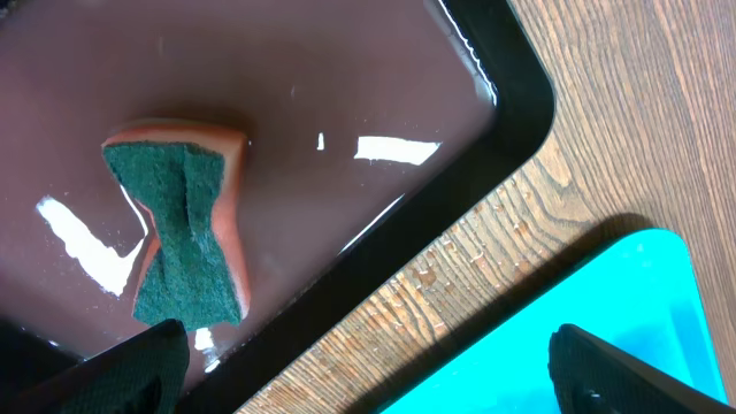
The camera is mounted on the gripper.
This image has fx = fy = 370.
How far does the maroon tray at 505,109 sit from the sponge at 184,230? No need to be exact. 17 centimeters
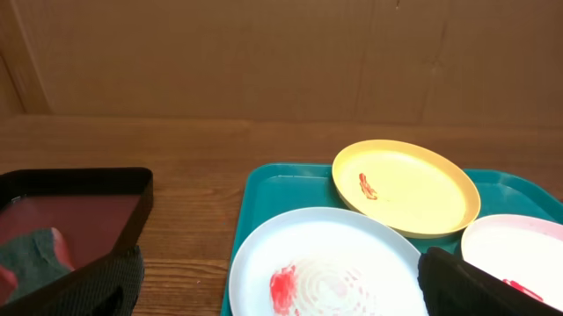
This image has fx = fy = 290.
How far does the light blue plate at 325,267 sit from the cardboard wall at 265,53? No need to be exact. 43 centimeters
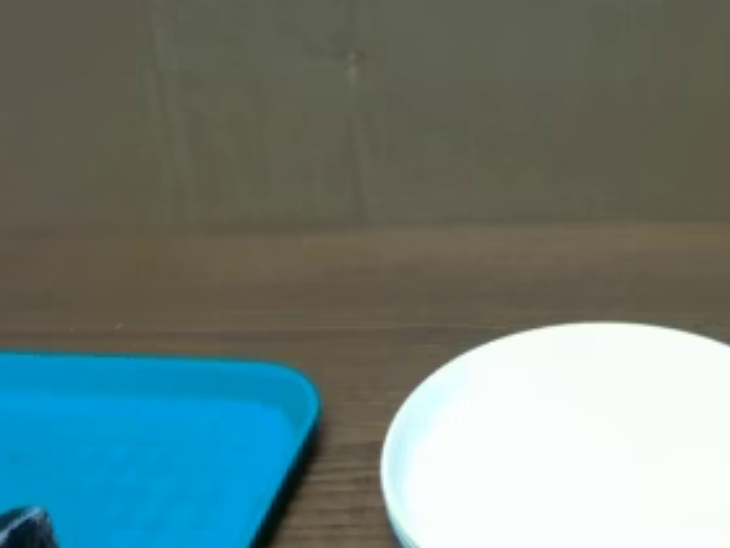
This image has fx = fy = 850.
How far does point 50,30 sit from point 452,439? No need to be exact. 47 centimeters
